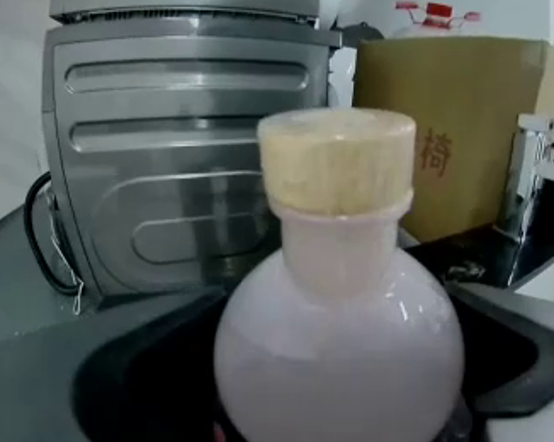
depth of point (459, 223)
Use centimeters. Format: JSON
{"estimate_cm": 40.3}
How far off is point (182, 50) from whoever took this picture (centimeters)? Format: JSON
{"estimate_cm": 34.8}
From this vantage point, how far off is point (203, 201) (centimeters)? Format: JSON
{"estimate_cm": 47.0}
